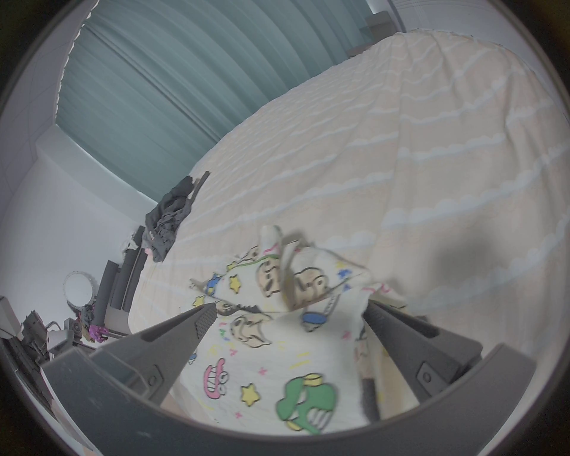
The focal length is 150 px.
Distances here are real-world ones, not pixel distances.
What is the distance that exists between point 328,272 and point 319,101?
525 mm

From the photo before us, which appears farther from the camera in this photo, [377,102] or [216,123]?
[216,123]

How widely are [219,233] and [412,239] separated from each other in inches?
12.91

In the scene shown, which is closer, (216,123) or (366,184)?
(366,184)

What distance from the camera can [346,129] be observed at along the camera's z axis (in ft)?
0.801

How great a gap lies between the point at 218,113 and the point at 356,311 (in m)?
1.653

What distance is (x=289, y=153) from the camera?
0.316 metres

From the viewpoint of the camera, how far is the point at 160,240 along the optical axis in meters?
0.506

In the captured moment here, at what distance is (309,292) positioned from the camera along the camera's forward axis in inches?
5.26

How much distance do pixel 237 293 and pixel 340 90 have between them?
593 millimetres

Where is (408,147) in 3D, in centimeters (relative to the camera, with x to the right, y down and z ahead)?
(15.9, -10.3, 15.0)

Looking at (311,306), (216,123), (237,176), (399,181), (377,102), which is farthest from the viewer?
(216,123)

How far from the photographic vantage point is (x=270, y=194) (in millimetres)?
276

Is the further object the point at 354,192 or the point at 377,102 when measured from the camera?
the point at 377,102

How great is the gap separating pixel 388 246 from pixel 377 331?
84 millimetres

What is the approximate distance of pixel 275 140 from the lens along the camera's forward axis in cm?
40.5

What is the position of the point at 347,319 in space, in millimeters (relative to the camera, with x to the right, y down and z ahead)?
(42, 61, 89)

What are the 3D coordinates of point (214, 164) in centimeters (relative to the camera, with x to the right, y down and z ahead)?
(-36.8, -33.1, 72.7)

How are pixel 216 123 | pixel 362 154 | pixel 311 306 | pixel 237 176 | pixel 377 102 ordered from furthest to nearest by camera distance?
pixel 216 123 > pixel 237 176 > pixel 377 102 > pixel 362 154 > pixel 311 306

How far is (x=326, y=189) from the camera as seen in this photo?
203 mm

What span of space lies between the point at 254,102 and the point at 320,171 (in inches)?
52.96

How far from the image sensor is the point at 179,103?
97.5cm

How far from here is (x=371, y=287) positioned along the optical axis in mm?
101
